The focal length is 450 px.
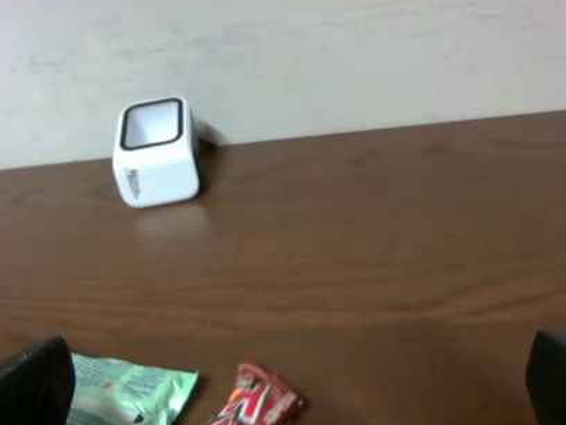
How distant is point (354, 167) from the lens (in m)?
0.505

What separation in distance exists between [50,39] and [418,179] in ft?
1.601

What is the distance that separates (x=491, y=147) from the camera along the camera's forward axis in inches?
19.24

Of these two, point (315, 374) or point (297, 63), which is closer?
point (315, 374)

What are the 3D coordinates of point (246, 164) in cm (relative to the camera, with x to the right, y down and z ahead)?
(-4.5, -5.9, 55.9)

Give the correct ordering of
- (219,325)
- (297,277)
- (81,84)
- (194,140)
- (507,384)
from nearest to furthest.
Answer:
(507,384) < (219,325) < (297,277) < (194,140) < (81,84)

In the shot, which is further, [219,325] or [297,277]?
[297,277]

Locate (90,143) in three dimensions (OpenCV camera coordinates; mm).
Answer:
(-273, -98, 648)

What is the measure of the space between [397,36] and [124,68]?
0.345 m

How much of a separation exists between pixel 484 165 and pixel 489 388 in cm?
27.0

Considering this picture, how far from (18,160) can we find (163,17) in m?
0.322

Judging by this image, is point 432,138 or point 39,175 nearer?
point 432,138

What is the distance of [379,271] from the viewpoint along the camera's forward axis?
0.354 metres

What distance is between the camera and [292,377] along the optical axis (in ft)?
0.936

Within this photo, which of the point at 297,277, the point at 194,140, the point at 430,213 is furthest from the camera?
the point at 194,140

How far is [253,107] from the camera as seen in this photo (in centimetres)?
59.1

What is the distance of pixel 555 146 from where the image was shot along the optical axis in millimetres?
469

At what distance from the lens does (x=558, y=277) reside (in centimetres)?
31.5

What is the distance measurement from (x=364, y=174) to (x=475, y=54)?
20.4 cm

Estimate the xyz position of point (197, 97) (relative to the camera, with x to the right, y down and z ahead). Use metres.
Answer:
(-0.111, -0.150, 0.594)

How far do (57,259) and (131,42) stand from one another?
0.286 meters

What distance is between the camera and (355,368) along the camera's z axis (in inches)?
11.09

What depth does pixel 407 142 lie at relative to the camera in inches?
21.14
